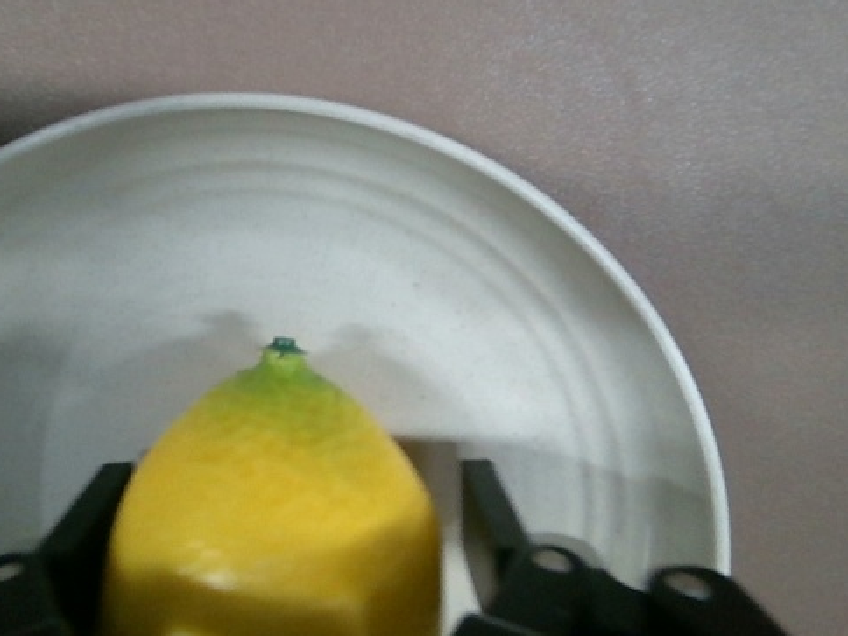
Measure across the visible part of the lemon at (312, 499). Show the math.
True span ≈ 5.7 cm
Opposite edges: (121, 499), (430, 499)
Apparent span = 430 - 121 = 309 px
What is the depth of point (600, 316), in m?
0.138
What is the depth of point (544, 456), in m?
0.150
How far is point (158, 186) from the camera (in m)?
0.140
